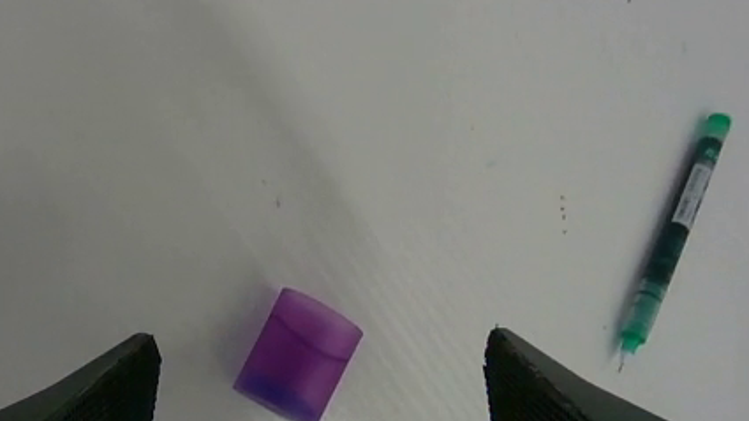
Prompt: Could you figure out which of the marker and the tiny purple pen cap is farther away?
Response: The more distant is the marker.

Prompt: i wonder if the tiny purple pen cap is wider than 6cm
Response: nope

